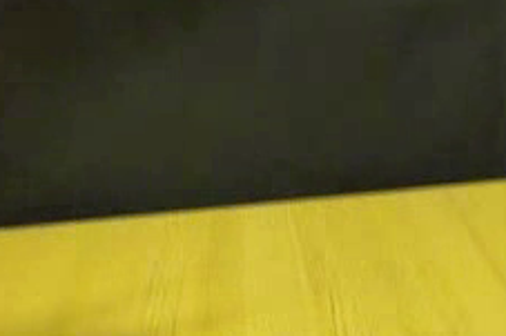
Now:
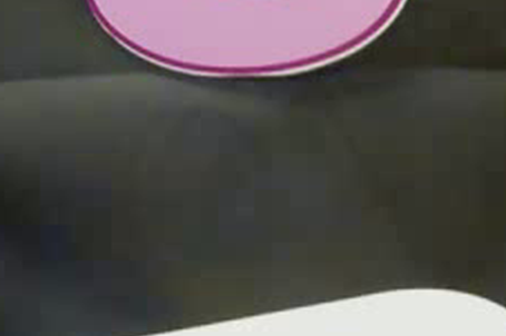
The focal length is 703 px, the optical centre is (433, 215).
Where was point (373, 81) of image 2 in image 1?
out of view
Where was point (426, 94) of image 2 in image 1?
out of view
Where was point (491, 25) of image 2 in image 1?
out of view
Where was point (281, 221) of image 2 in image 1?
out of view
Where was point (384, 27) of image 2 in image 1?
out of view
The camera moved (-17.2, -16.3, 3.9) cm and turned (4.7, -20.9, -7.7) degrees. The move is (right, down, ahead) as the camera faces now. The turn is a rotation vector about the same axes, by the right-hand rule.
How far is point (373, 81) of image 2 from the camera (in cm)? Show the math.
Same point in image 1: out of view, so can't triangulate
Depth ≈ 50.8 cm
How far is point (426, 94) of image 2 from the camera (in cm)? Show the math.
Same point in image 1: out of view, so can't triangulate
Depth ≈ 51.1 cm
